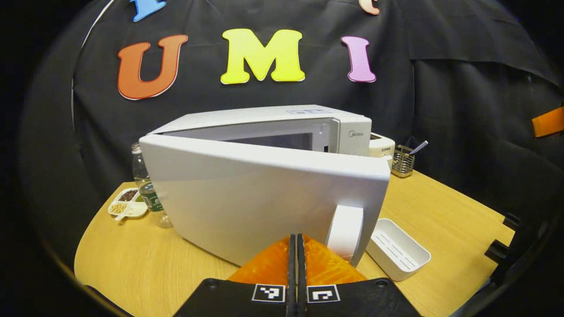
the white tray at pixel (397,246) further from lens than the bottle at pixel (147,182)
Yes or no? no
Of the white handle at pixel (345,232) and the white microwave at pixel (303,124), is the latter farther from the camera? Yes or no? yes
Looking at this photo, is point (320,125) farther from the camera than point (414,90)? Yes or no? no
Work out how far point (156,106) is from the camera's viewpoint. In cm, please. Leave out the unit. 54.0
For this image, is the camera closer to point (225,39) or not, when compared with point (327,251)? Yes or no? no
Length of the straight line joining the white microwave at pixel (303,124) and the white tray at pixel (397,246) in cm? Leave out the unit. 30.1
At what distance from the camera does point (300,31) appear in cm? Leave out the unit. 62.4
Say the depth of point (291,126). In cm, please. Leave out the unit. 29.6
